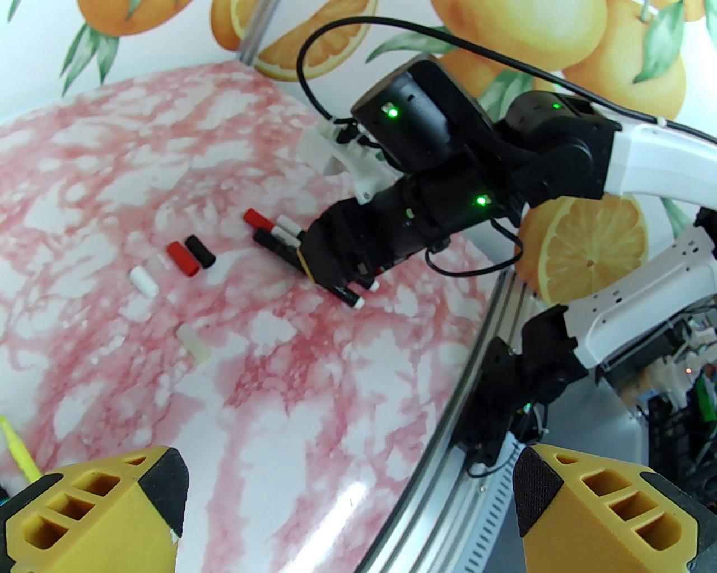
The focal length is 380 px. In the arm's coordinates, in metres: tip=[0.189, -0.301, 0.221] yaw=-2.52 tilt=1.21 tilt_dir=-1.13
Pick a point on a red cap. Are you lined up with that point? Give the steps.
Red cap: pixel (252, 217)
Spot straight below the gripper: (212, 511)
Gap right in the image ≈ -0.004 m
Gap up in the image ≈ 0.309 m
Image right, in the arm's axes = (cos(yaw), sin(yaw)) = (cos(-2.52), sin(-2.52)) = (-0.813, -0.582)
Image up, in the arm's axes = (-sin(yaw), cos(yaw)) = (0.582, -0.813)
Move = gap right × image right + gap up × image up = -0.004 × (-0.813, -0.582) + 0.309 × (0.582, -0.813) = (0.183, -0.249) m
New position = tip + move = (0.189, -0.301) + (0.183, -0.249) = (0.372, -0.550) m
Distance to move = √(0.183² + (-0.249)²) = 0.309 m
Lined up (within 0.02 m)? 0.309 ≥ 0.02, so no
